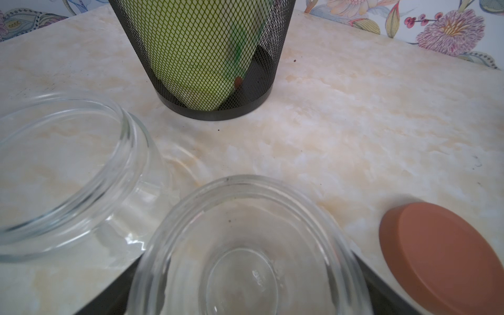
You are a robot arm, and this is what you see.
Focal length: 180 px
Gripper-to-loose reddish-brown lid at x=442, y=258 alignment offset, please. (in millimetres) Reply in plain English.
To center the loose reddish-brown lid at x=442, y=258 on the tool axis, the gripper moves 161 mm to the right and 51 mm down.
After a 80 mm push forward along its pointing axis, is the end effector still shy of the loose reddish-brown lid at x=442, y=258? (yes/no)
No
